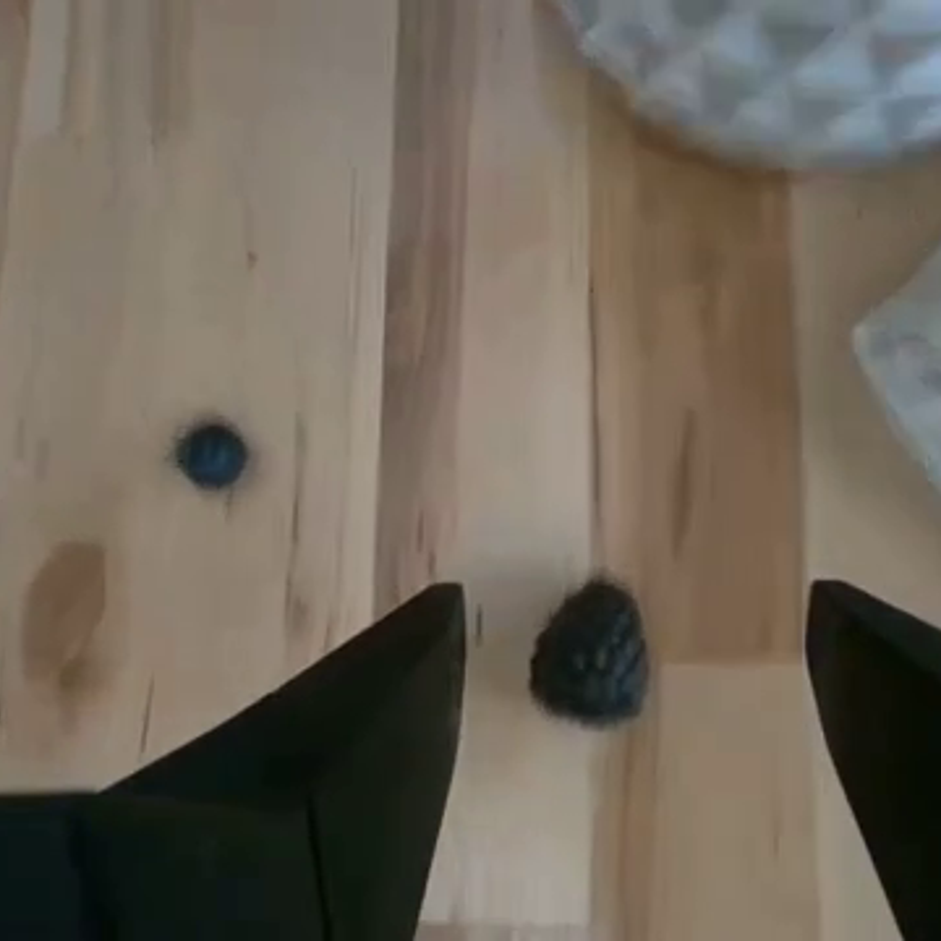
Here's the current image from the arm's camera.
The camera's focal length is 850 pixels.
Which way does the dark blackberry at pixel (x=592, y=652) slide in the picture if it's pulled toward the small blueberry at pixel (x=207, y=456), left or right?
left
Were the wrist camera rolled upside down about its lens axis, would the dark blackberry at pixel (x=592, y=652) show up to the right or left of the small blueberry at pixel (x=207, y=456)?
left
If the camera panned right, would the pot at pixel (x=827, y=64)'s distance from the centre of the view grow?
no
